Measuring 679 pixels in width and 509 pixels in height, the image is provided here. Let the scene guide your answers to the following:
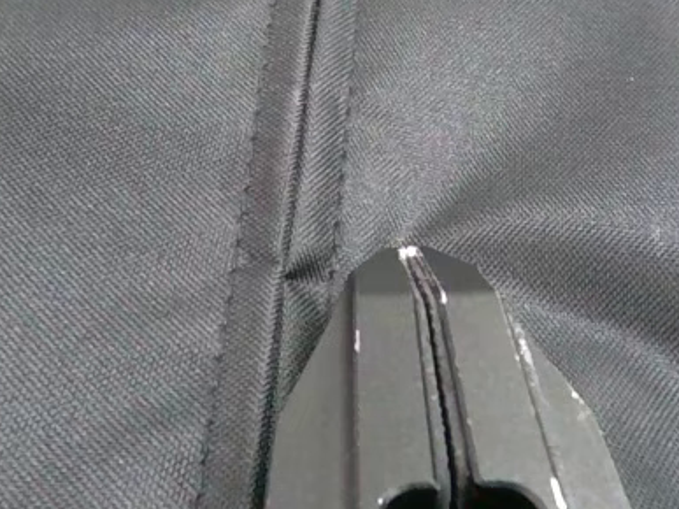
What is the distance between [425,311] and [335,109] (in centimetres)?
4.8

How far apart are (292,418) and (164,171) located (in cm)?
5.0

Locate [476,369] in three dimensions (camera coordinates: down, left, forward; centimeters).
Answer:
(1.1, -1.3, 6.8)

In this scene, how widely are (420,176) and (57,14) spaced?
0.07m

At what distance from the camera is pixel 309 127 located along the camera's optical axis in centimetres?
10.8

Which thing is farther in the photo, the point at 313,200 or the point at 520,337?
the point at 313,200

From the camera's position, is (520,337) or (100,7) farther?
(100,7)

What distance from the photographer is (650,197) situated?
112mm

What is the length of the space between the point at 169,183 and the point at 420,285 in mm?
45

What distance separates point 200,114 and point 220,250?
0.080 ft

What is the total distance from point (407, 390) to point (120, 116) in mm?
68

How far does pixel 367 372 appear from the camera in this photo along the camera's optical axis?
6.8 cm

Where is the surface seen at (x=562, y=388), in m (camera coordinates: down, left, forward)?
(0.013, -0.022, 0.070)

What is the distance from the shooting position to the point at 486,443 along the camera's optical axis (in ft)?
0.20

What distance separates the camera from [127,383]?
0.09m

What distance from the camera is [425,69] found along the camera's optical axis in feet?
0.39

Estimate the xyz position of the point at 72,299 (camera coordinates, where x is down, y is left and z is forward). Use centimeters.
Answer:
(0.6, 3.6, 9.3)

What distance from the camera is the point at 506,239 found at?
0.10m

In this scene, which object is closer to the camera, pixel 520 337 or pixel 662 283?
pixel 520 337

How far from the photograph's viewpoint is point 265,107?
0.11 metres

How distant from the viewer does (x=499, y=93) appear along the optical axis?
0.386 feet
